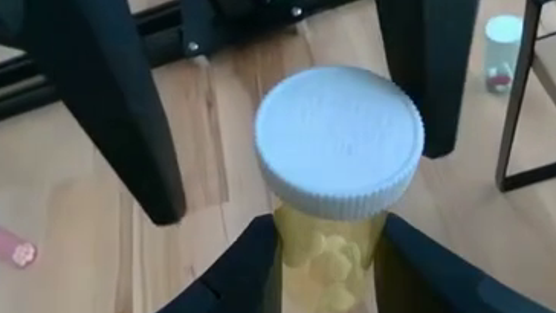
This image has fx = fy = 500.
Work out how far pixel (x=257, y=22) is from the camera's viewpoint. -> Approx. 18.9 inches
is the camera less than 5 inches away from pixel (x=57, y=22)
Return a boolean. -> True
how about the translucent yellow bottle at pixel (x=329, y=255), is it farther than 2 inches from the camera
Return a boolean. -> True
